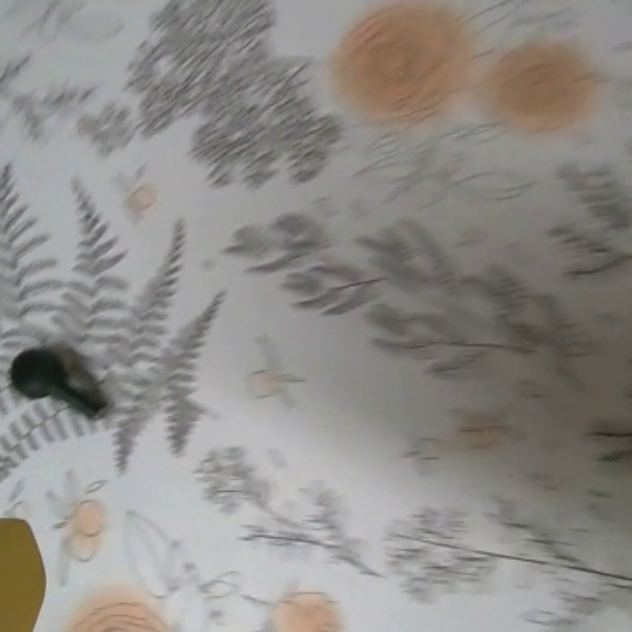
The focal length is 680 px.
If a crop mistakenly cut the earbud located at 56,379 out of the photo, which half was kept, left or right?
right
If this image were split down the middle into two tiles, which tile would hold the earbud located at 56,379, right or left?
left
